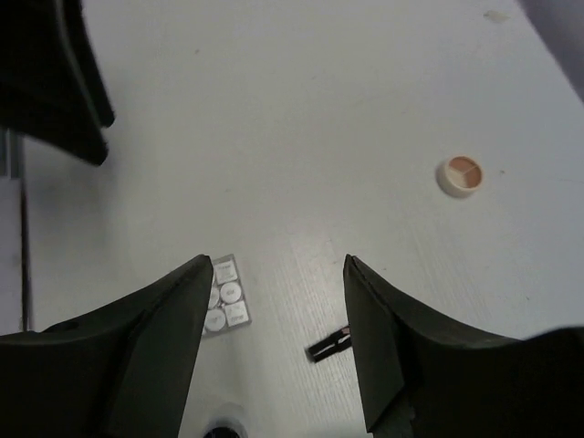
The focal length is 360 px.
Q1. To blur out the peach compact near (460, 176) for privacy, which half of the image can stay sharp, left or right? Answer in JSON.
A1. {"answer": "left"}

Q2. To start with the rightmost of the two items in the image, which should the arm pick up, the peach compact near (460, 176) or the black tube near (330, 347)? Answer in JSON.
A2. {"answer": "the peach compact"}

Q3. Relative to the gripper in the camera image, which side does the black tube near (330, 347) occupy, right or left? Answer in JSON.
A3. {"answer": "right"}

